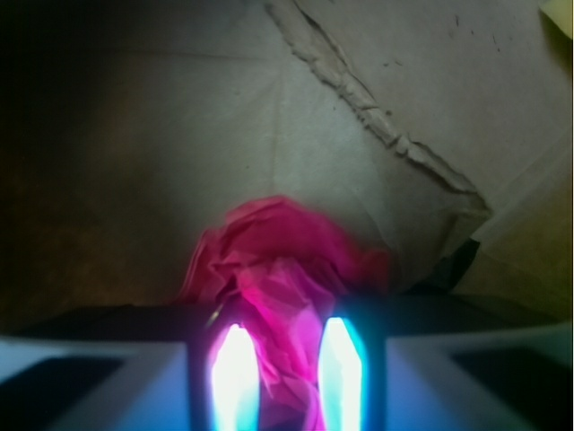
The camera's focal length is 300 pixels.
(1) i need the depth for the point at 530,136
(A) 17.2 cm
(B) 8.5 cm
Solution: B
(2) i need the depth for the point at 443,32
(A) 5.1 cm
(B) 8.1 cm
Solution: B
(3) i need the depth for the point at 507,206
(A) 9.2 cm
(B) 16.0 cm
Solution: A
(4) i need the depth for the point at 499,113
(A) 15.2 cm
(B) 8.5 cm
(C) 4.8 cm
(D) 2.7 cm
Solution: B
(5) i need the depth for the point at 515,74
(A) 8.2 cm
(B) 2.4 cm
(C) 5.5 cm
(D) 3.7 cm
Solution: A
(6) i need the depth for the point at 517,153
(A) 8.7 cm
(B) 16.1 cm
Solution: A
